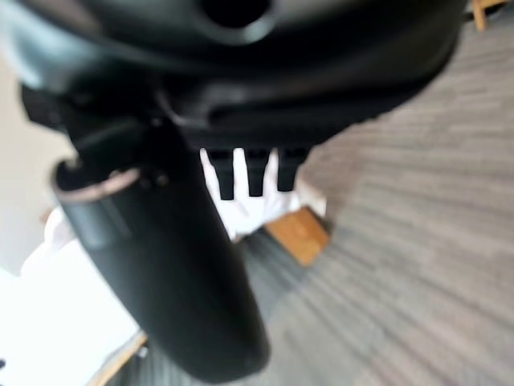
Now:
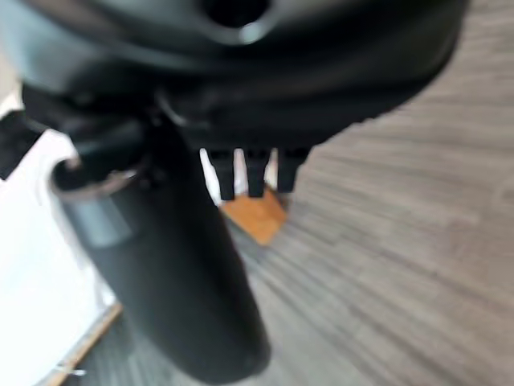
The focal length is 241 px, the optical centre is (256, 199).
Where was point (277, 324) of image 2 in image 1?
[312, 341]
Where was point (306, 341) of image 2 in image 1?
[339, 360]
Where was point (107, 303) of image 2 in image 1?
hidden
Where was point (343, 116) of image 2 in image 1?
on the gripper
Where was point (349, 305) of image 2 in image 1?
[385, 329]
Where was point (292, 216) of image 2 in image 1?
[334, 240]
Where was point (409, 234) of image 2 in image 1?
[452, 263]
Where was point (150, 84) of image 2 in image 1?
on the gripper
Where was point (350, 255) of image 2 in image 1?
[389, 280]
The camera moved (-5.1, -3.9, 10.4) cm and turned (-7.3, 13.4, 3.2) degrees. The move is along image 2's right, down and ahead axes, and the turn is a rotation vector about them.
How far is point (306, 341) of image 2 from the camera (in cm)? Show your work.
Match in image 1: (339, 360)
Lens distortion: small
Corrected for the turn = (339, 360) rotated by (7.3, -13.4, -3.2) degrees = (283, 309)
Disparity in y = 309 - 341 = -32 px
Pixels from centre = 309 - 199 = 110 px
Depth = (focal length * move down - pixels from centre * move ahead) / disparity = (241 * (-3.9) - 110 * 10.4) / (-32) = (-939.9 - 1144) / (-32) = -2083.9 / (-32) = 65.1 cm
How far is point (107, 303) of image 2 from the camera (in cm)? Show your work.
Match in image 1: hidden, so can't triangulate
Depth by eye ≈ 56.5 cm
